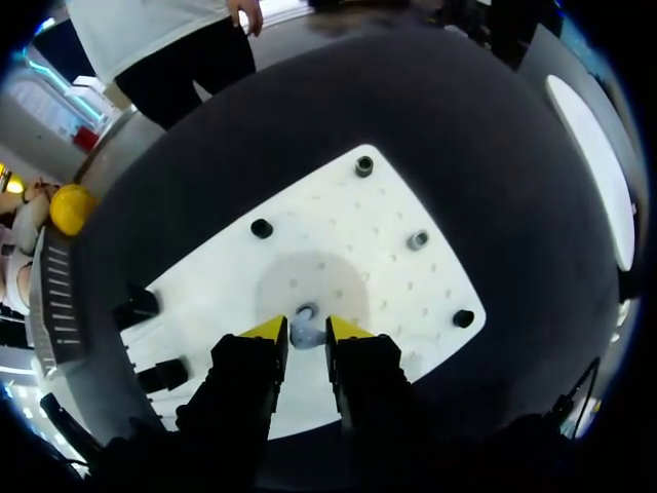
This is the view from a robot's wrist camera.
how about the spot at 138,264, is it farther than 30 cm from the camera
Answer yes or no.
no

Determine the distance from the spot at 288,279 to the spot at 180,136. Answer in centimetres. No need to be exact. Just the number.
21

Can you tell how far the spot at 180,136 is from the camera (centimetres)? No need to be exact. Just the number.
19

I'm trying to figure out if the spot at 271,215 or the spot at 280,320 is closer to the camera. Which?
spot at 280,320

i need the depth for the spot at 408,92
Answer in centimetres. No need to be exact. Just the number.
16

What is the Euclidean distance between the spot at 280,320 and the spot at 271,215 (centimetres)? No need to be exact. Just the number.
7

